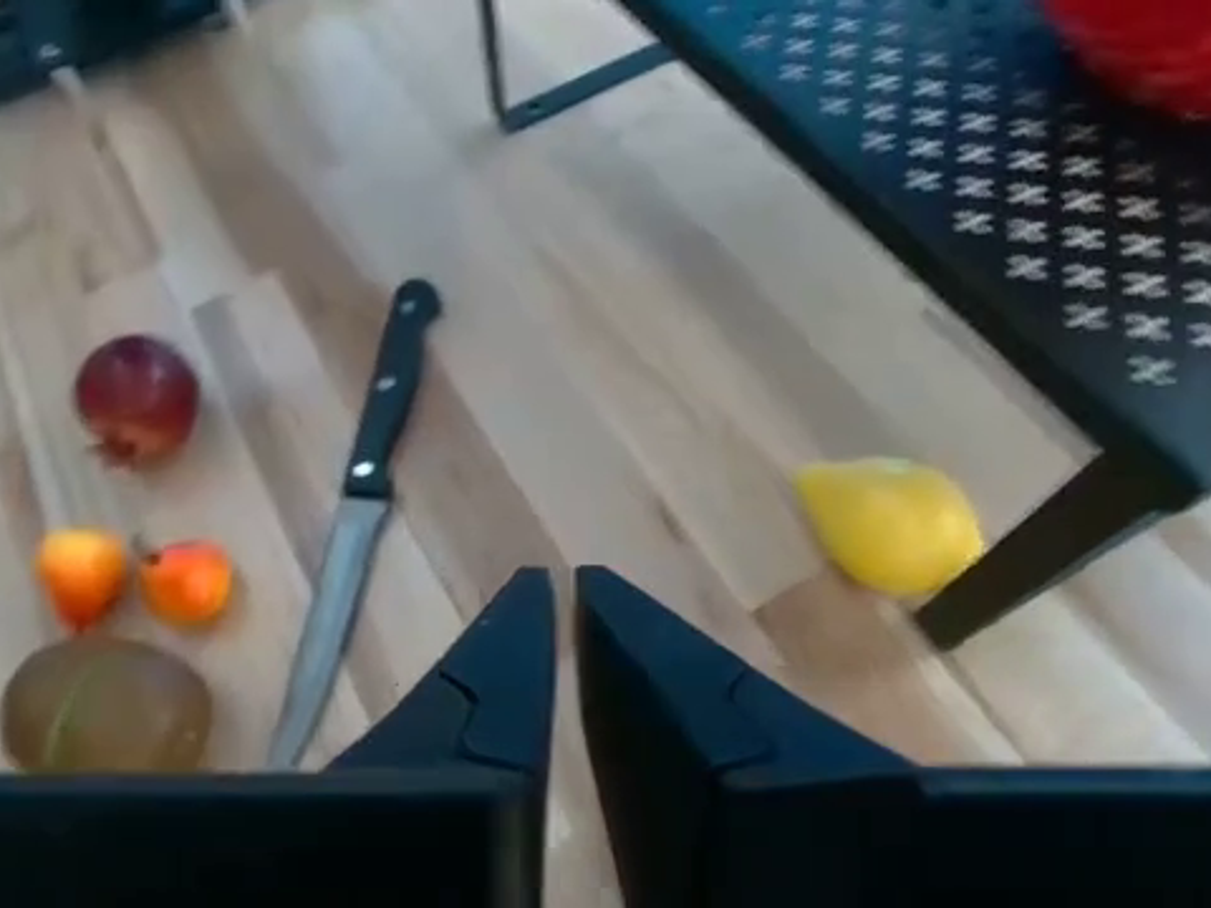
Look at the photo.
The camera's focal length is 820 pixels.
**How much is the width of the rack lemon?**
5 cm.

